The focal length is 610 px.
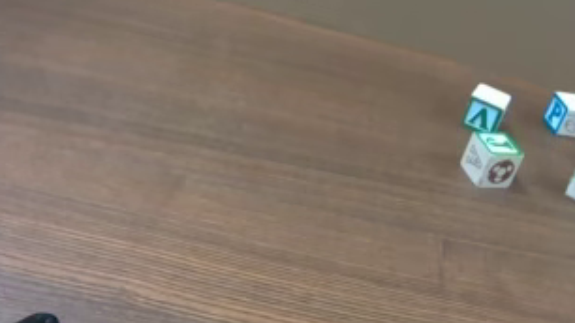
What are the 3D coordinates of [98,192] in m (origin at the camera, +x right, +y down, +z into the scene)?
(-0.103, 0.017, 0.356)

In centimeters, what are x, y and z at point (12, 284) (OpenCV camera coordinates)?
(-12.3, 5.5, 29.7)

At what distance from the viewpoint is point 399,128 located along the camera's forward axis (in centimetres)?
47.5

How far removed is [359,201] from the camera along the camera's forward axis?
39.2 centimetres

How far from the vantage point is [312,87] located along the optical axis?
0.501 m

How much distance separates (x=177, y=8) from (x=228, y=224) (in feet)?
0.941

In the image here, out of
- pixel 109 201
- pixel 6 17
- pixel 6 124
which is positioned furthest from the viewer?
pixel 6 17

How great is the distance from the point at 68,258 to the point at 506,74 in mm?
456

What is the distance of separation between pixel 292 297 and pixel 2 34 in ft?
1.016

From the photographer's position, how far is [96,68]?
463 millimetres

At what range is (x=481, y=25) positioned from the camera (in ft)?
1.891

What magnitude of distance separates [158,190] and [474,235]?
197 mm

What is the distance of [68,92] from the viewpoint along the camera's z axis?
1.410 ft

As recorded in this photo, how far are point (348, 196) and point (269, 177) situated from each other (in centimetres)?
5.2

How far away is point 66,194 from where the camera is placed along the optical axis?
350 millimetres

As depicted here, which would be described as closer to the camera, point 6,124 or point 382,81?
point 6,124

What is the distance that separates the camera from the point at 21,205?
33.7 centimetres

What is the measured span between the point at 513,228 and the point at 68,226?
0.272m

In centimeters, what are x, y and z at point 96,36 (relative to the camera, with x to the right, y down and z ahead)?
(-14.8, -9.9, 50.0)

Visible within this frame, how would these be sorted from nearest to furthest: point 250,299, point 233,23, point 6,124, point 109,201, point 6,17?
1. point 250,299
2. point 109,201
3. point 6,124
4. point 6,17
5. point 233,23

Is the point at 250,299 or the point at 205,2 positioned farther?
the point at 205,2

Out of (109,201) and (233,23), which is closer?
(109,201)

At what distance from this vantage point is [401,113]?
0.495 metres
